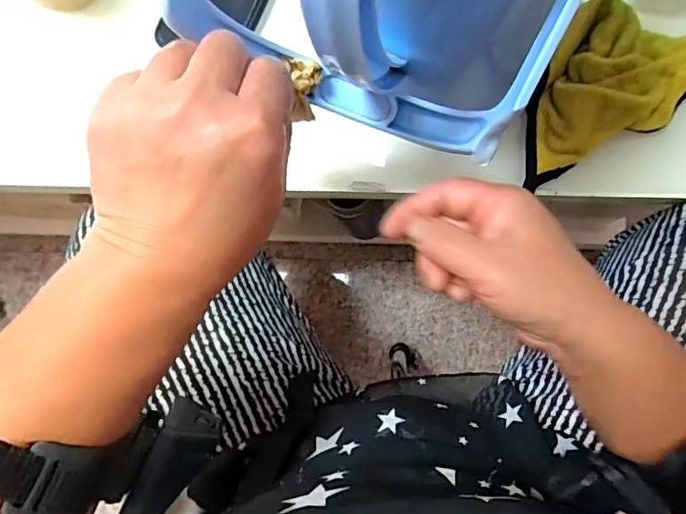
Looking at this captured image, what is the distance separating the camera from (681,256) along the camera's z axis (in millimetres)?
353

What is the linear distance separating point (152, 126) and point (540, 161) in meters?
0.281

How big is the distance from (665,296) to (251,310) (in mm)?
342

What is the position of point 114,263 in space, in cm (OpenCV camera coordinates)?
(-9.7, 0.3, 23.3)

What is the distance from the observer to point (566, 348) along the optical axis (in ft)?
0.823

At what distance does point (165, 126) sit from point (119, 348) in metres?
0.096

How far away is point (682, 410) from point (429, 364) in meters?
0.594

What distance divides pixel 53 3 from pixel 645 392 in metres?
0.498

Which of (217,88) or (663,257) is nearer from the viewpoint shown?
(217,88)

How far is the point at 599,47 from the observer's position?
35.0cm

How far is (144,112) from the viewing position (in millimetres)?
215

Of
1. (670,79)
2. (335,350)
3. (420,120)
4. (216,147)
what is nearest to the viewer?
(216,147)

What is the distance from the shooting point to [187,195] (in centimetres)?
22.2

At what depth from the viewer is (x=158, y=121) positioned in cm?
21.4

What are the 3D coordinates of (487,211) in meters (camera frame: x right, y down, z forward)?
(0.080, -0.025, 0.266)

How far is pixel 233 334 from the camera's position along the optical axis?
436 millimetres

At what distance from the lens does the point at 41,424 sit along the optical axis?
225 millimetres

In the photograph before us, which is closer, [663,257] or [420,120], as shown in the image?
[420,120]

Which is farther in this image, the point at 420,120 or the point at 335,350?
the point at 335,350

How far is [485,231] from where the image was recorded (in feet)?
0.874

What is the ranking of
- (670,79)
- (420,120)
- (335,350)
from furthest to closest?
(335,350)
(670,79)
(420,120)

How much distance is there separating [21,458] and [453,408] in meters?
0.289

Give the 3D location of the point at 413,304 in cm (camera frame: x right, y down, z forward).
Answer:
(11.9, 7.9, 81.6)
